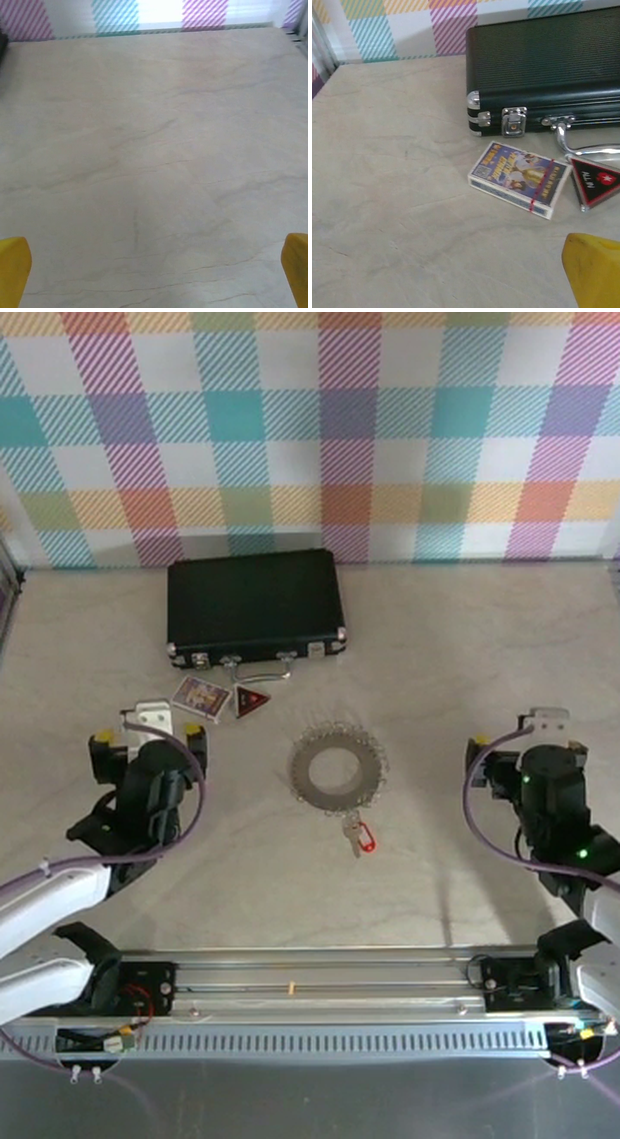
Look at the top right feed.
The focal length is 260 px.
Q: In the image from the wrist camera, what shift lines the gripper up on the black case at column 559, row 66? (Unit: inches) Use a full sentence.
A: To line the gripper up with the black case at column 559, row 66, it should move 5.9 inches right and 1.3 inches up.
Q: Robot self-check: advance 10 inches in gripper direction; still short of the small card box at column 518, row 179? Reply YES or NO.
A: NO.
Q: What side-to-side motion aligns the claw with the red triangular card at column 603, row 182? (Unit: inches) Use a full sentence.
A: Centering the tool tip on the red triangular card at column 603, row 182 calls for a sideways translation of 6.7 inches right.
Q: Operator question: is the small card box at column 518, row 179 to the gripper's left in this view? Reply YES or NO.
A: NO.
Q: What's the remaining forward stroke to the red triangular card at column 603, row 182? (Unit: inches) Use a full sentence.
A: The axial distance from the jaws to the red triangular card at column 603, row 182 is 5.7 inches.
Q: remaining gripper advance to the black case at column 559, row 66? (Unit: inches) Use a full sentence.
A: The black case at column 559, row 66 lies ahead of the gripper tips, along the gripper axis, by 9.6 inches.
